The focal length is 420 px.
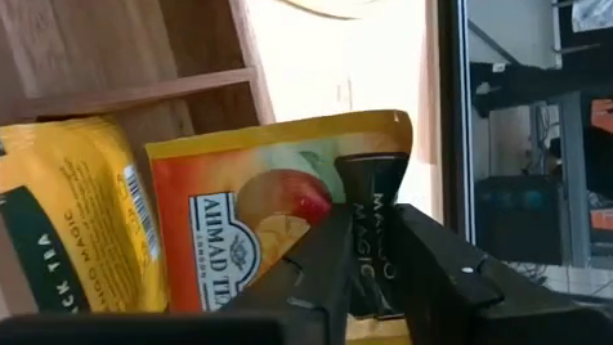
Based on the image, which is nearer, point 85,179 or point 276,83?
point 85,179

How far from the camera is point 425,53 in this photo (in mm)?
338

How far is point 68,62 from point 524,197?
2.457m

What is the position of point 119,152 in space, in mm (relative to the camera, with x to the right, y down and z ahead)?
(-53, -6, 123)

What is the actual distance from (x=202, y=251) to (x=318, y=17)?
177 mm

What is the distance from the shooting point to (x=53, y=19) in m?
0.140

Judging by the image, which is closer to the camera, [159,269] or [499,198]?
[159,269]

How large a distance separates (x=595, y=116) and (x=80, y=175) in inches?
111.14

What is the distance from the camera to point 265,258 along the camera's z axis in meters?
0.108

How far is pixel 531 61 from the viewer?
3.206 meters

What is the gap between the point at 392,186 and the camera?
10.0 cm

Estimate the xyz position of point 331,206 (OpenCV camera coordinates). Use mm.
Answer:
(6, 8, 103)

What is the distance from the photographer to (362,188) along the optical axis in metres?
0.101

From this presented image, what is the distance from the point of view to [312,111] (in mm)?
237

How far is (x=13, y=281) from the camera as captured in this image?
13.5 centimetres

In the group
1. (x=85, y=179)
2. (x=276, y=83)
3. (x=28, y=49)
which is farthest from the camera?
(x=276, y=83)

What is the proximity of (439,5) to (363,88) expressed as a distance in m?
0.147

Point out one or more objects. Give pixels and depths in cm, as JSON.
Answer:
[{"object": "orange sachet", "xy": [268, 224], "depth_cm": 10.7}, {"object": "wooden tray", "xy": [124, 14], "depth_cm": 15.4}]
